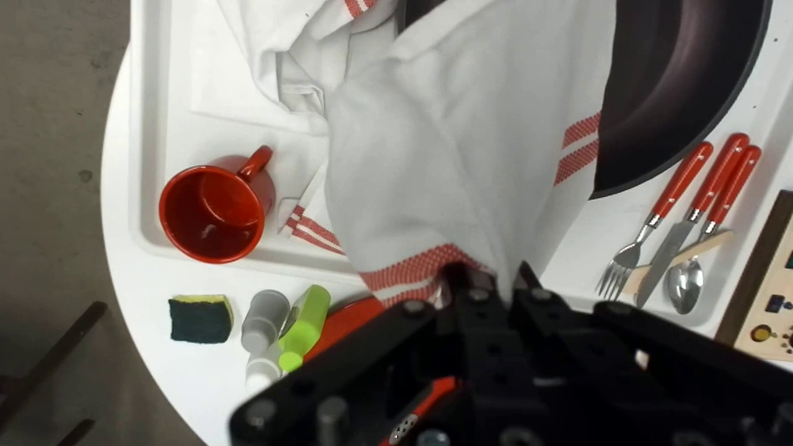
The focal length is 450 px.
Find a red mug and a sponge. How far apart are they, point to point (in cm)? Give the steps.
Red mug: at (213, 210), depth ≈ 48.1 cm
Sponge: at (201, 319), depth ≈ 51.2 cm
Difference across the image ≈ 12.5 cm
Depth difference = 51.2 - 48.1 = 3.1 cm
Straight-line distance = √(difference across the image² + depth difference²) = √(12.5² + 3.1²) = 12.9 cm
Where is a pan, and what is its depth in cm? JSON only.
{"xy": [662, 104], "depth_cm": 42.3}
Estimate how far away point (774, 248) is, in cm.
47.7
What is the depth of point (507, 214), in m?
0.147
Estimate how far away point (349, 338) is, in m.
0.109
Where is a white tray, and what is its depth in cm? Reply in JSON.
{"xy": [149, 155], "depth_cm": 45.1}
